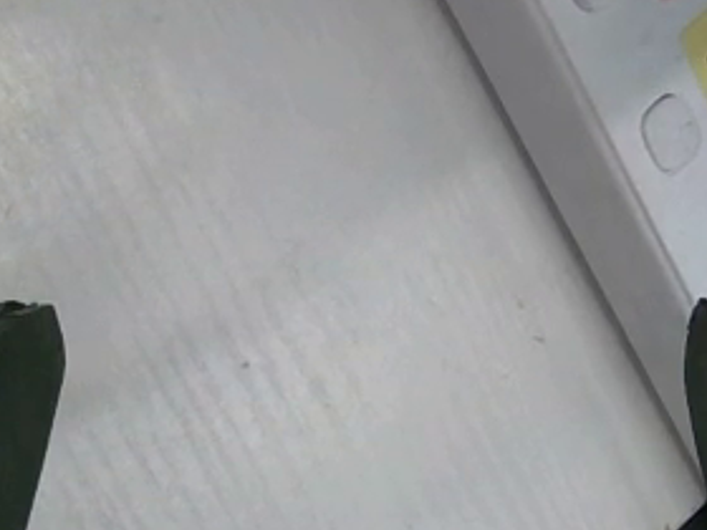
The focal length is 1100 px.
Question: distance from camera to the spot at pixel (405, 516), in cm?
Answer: Maybe 25.1 cm.

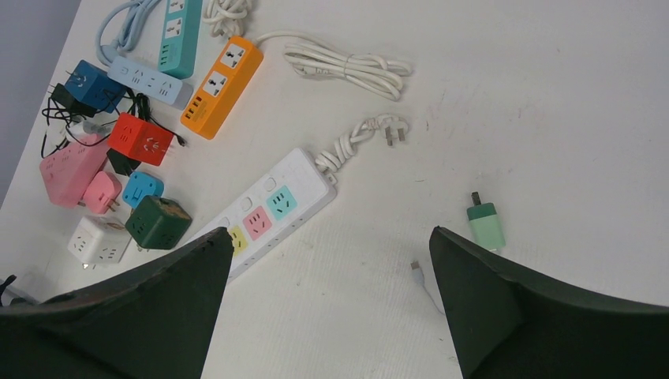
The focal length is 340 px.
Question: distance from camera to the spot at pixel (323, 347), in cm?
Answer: Maybe 40.0 cm.

